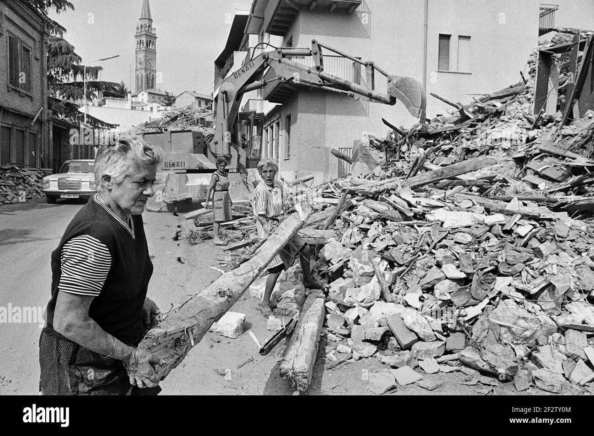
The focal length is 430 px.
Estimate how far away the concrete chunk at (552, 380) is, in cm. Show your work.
Edges: (532, 371), (566, 385)
True size: about 34.0 cm
Size in the image = sqrt((566 - 532)^2 + (385 - 371)^2) = 37 px
Depth = focal length * true size / size in the image = 430 * 34.0 / 37 = 395.1 cm
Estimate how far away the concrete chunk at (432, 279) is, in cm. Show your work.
Edges: (420, 285), (441, 270)
True size: about 32.8 cm
Size in the image = sqrt((441 - 420)^2 + (285 - 270)^2) = 26 px
Depth = focal length * true size / size in the image = 430 * 32.8 / 26 = 542.5 cm
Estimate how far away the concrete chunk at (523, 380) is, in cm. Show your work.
Edges: (522, 369), (522, 391)
True size: about 21.1 cm
Size in the image = 391 - 369 = 22 px
Depth = focal length * true size / size in the image = 430 * 21.1 / 22 = 412.4 cm
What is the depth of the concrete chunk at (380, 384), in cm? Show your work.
Edges: (368, 383), (396, 383)
True size: about 26.7 cm
Size in the image = 396 - 368 = 28 px
Depth = focal length * true size / size in the image = 430 * 26.7 / 28 = 410.0 cm
